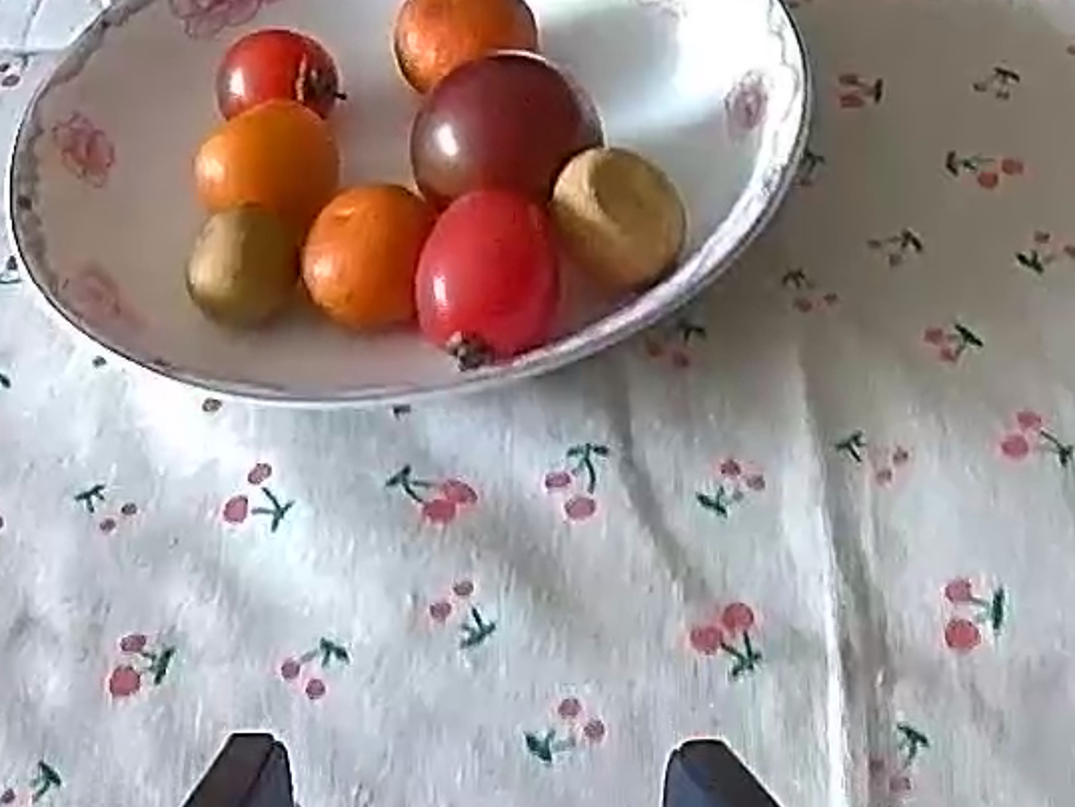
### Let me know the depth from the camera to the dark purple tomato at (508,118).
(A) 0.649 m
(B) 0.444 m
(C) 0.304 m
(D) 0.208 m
(C)

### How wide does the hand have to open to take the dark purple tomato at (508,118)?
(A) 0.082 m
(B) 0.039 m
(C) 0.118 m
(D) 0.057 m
(B)

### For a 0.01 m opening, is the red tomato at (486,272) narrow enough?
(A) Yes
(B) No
(B)

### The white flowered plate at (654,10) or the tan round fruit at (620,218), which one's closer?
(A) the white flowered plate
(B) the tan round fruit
(B)

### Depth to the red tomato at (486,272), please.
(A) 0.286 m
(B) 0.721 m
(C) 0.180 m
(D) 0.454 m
(A)

